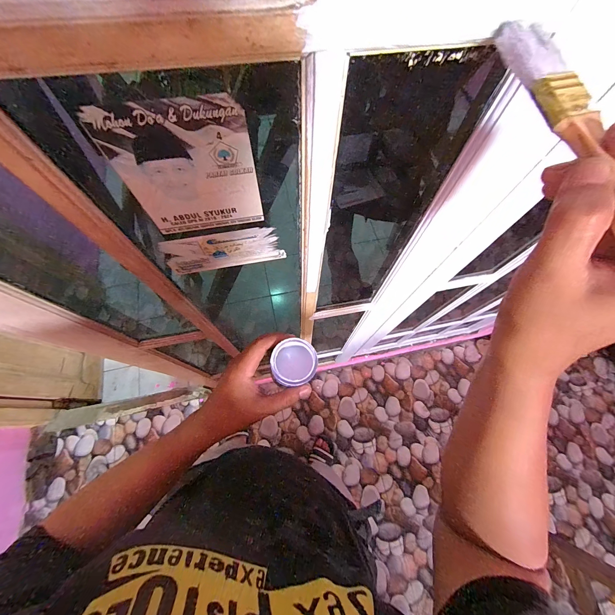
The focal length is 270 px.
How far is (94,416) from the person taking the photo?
1.455m

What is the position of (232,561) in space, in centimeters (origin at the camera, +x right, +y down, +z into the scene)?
(-7.0, 23.4, 25.2)

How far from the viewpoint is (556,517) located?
49.92 inches

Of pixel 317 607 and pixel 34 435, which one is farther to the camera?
pixel 34 435

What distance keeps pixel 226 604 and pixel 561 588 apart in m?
1.756

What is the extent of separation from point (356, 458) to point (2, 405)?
1653 mm

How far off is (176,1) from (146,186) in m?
0.129

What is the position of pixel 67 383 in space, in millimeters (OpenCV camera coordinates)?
(-1354, 430, 1539)

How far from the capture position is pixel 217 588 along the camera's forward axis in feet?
0.739

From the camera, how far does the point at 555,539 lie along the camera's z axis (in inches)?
46.17

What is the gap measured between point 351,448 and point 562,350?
1.352 meters

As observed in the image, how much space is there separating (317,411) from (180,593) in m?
1.235

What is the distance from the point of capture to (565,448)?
1368mm

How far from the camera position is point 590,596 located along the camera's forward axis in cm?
104.7

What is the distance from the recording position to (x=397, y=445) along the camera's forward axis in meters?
1.340

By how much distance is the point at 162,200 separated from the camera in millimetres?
244

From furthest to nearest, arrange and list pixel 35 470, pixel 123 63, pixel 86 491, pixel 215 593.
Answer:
pixel 35 470
pixel 86 491
pixel 215 593
pixel 123 63

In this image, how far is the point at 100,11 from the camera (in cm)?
12.7

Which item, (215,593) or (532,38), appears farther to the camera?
(215,593)

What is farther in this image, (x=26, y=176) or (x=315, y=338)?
(x=315, y=338)

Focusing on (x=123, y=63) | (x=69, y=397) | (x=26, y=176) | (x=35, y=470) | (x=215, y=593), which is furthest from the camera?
(x=69, y=397)

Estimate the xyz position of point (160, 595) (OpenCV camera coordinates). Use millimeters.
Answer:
(-109, 213, 203)

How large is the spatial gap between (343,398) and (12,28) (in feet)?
4.788
